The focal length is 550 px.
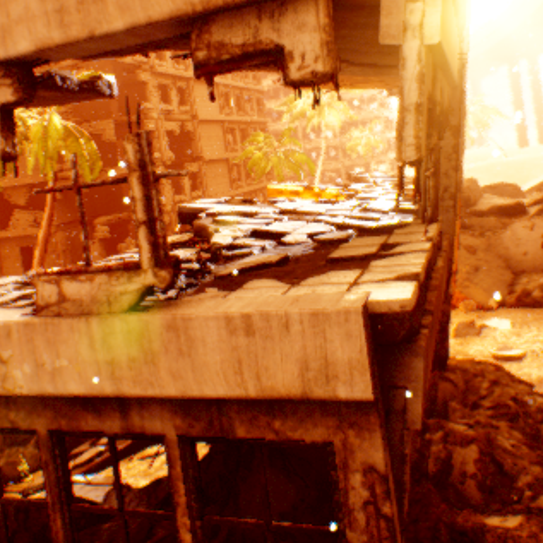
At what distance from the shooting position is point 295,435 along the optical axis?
4635 millimetres

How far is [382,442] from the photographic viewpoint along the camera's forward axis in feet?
14.4

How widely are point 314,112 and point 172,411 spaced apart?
53.6 m

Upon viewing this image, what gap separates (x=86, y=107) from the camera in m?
36.0

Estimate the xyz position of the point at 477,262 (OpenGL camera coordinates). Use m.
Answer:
(5.52, 0.33, -14.74)

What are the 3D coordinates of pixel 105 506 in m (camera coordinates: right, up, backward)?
(-1.51, -2.07, -5.62)

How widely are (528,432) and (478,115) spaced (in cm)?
7004

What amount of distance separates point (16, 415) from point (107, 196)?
3430 centimetres

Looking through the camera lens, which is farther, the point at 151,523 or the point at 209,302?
the point at 151,523

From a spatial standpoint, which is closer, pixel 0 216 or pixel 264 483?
pixel 264 483

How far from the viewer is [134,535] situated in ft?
20.8

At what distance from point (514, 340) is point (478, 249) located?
436 cm

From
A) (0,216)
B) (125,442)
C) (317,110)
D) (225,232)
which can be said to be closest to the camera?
(225,232)

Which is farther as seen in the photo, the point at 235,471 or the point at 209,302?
the point at 235,471

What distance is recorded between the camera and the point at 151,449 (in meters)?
9.56

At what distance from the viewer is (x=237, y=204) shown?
11690 mm

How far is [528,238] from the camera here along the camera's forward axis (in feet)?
48.2

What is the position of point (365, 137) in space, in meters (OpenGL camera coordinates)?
(11.54, 16.49, -64.56)

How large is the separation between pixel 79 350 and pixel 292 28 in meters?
3.28

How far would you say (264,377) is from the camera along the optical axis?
4.46 m

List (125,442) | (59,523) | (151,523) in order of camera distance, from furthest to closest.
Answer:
(125,442) → (151,523) → (59,523)

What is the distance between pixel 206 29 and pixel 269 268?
2.91 metres

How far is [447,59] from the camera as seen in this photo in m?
5.03
